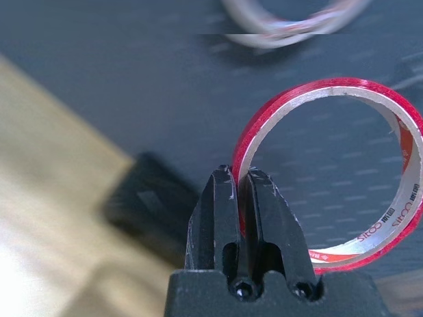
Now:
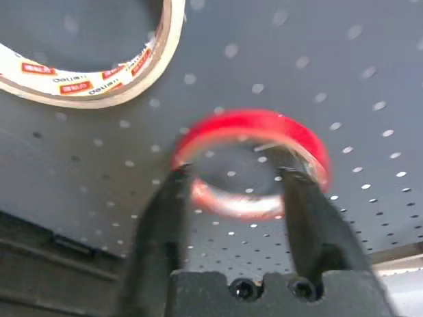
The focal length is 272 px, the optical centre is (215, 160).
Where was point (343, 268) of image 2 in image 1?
on the gripper
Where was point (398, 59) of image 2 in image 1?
out of view
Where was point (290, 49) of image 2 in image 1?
out of view
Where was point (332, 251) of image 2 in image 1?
on the gripper
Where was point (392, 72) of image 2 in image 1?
out of view
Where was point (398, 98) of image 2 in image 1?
out of view
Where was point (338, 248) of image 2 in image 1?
on the gripper
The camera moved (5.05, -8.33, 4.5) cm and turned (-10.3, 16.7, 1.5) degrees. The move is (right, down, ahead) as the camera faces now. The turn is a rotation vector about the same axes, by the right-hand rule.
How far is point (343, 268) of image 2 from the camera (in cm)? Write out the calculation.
Match in image 1: it moves with the camera, so can't triangulate
Depth ≈ 8.9 cm
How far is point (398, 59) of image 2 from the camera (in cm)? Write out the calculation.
Match in image 1: out of view, so can't triangulate
Depth ≈ 14.4 cm
